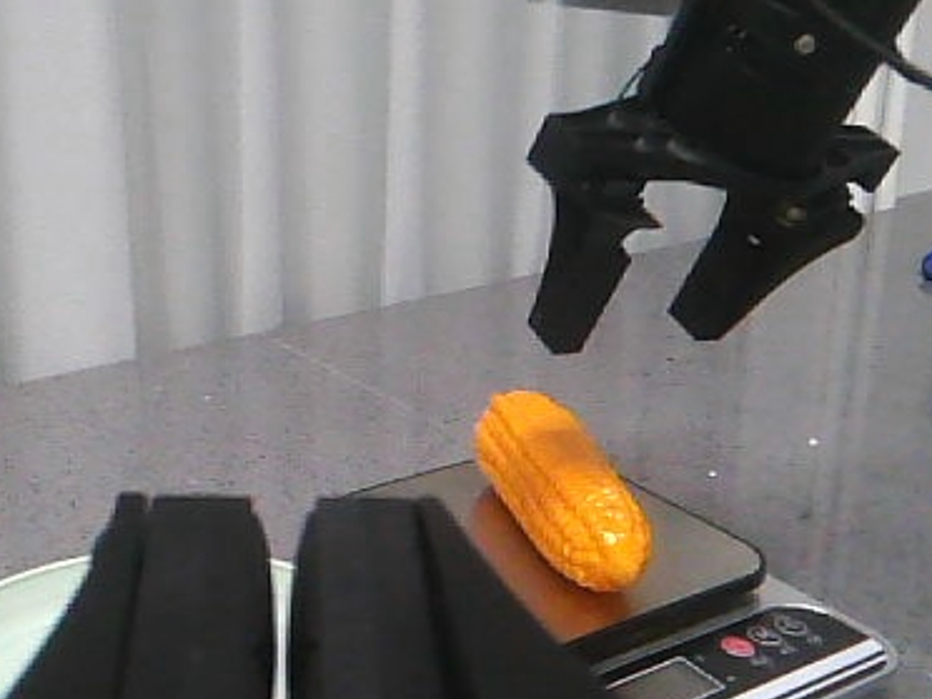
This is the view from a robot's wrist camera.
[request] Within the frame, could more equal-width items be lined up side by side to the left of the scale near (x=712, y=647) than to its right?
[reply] yes
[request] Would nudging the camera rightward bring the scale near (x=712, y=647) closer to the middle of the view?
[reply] yes
